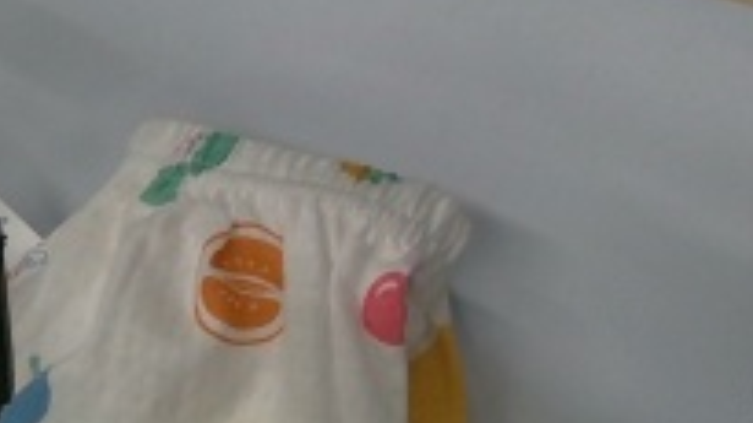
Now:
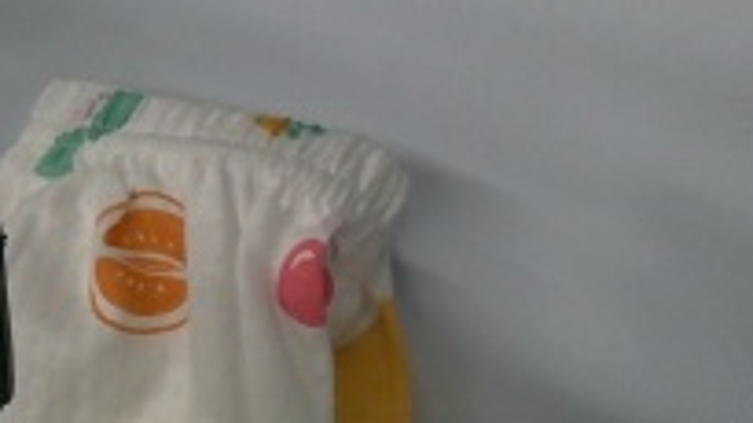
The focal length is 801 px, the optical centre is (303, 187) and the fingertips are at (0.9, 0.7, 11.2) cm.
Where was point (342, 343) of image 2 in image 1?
[410, 361]
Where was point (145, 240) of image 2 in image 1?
[242, 264]
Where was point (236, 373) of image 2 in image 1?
[328, 382]
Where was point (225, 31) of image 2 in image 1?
[295, 81]
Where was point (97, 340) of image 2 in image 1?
[201, 348]
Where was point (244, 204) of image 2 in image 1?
[335, 239]
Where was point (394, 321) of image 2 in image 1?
[452, 346]
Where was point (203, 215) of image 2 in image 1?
[300, 246]
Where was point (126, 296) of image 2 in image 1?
[227, 311]
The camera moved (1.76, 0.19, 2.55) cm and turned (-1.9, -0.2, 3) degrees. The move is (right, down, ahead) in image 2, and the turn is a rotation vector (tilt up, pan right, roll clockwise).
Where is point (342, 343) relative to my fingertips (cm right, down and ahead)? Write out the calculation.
Match in image 1: (410, 361)
Lens distortion: small
Corrected for the turn = (410, 361) rotated by (1.9, 0.2, -3) degrees = (420, 328)
Disparity in x = 420 − 342 = 78 px
Pixels from centre = 420 − 303 = 117 px
Depth = (focal length × move right − pixels from centre × move ahead) ÷ disparity = (801 × 1.76 − 117 × 2.55) ÷ 78 = (1409.76 − 298.35) ÷ 78 = 1111.41 ÷ 78 = 14.2 cm
Right of the camera = (x − centre x) × depth ÷ focal length = (342 − 303) × 14.2 ÷ 801 = 0.7 cm
Down from the camera = (y − centre y) × depth ÷ focal length = (343 − 187) × 14.2 ÷ 801 = 2.8 cm
From the fingertips = (right, down, depth) − fingertips = (0.7, 2.8, 14.2) − (0.9, 0.7, 11.2) = (-0.2, 2.1, 3.0) cm
Would closing now pinch that exact spot? no
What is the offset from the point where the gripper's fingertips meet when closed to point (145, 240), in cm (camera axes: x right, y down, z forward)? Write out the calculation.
Match in image 1: (242, 264)
Lens distortion: small
Corrected for the turn = (242, 264) rotated by (1.9, 0.2, -3) degrees = (248, 240)
Disparity in x = 248 − 145 = 103 px
Pixels from centre = 248 − 303 = -55 px
Depth = (focal length × move right − pixels from centre × move ahead) ÷ disparity = (801 × 1.76 − (-55) × 2.55) ÷ 103 = (1409.76 − (-140.25)) ÷ 103 = 1550.01 ÷ 103 = 15.0 cm
Right of the camera = (x − centre x) × depth ÷ focal length = (145 − 303) × 15.0 ÷ 801 = -3.0 cm
Down from the camera = (y − centre y) × depth ÷ focal length = (240 − 187) × 15.0 ÷ 801 = 1.0 cm
From the fingertips = (right, down, depth) − fingertips = (-3.0, 1.0, 15.0) − (0.9, 0.7, 11.2) = (-3.9, 0.3, 3.8) cm
Would closing now pinch that exact spot? no
